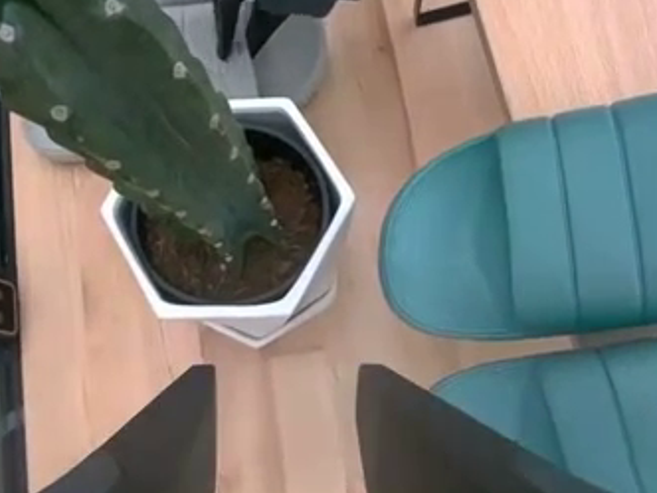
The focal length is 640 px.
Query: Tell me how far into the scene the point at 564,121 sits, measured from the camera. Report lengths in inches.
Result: Roughly 11.9in.
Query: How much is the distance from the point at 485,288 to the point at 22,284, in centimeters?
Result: They're about 38.0cm apart.
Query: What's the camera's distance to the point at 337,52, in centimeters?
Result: I'd say 53.6cm.
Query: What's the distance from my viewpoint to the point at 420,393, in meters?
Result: Around 0.094m.
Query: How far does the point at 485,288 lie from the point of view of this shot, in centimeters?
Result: About 30.4cm from the camera.
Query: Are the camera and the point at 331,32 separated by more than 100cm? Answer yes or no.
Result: No.
